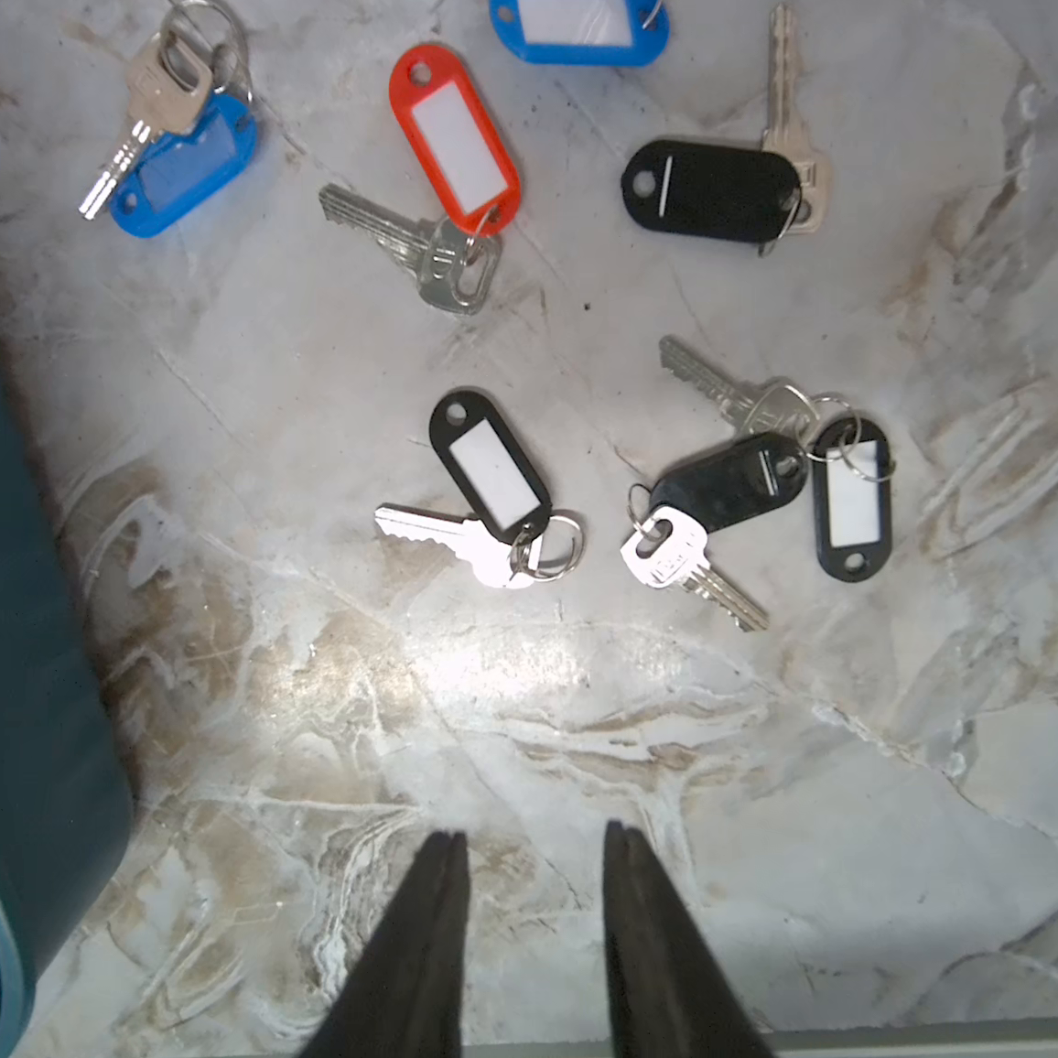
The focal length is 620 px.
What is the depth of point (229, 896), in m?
0.227
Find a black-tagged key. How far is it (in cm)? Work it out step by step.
Position in the image: (717, 191)
Endpoints: (621, 179), (797, 202)
Size in the image = sqrt((797 - 621)^2 + (202 - 179)^2) = 177 px
True size ≈ 4.8 cm
Distance = focal length * true size / size in the image = 620 * 4.8 / 177 = 16.8 cm
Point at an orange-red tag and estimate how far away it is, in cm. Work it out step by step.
Position in the image: (437, 104)
Endpoints: (419, 159), (491, 121)
Size in the image = sqrt((491 - 419)^2 + (159 - 121)^2) = 81 px
True size ≈ 2.2 cm
Distance = focal length * true size / size in the image = 620 * 2.2 / 81 = 16.8 cm
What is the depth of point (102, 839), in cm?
19.2
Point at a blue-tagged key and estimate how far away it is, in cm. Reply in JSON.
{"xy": [571, 16], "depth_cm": 15.4}
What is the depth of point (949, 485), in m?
0.190
